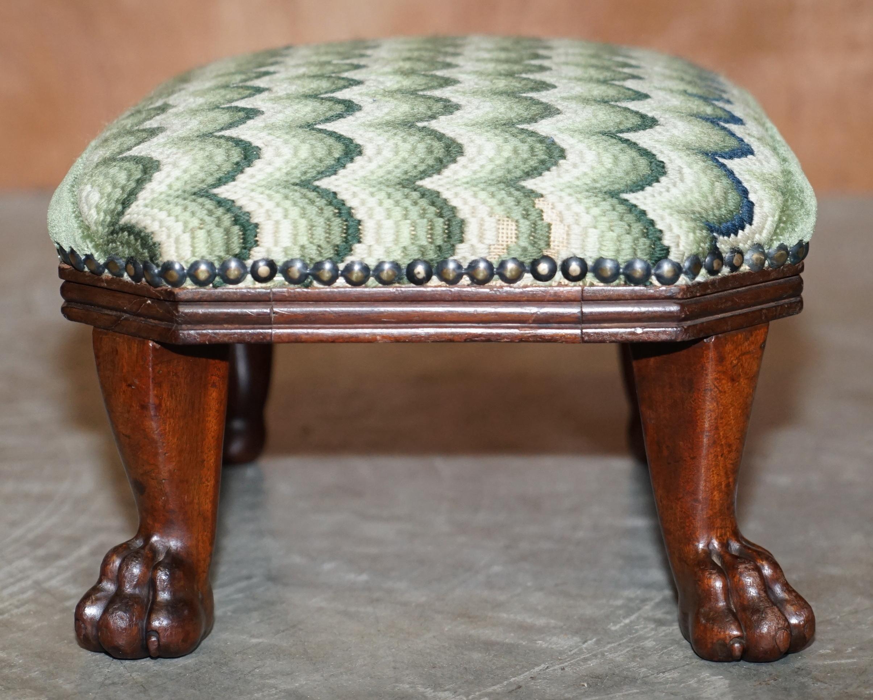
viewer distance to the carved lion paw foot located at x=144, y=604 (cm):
68
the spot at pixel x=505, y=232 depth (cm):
61
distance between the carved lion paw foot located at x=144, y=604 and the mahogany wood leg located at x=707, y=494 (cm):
23
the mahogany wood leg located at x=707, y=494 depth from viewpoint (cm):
67
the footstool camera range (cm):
61
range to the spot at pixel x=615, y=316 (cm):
62
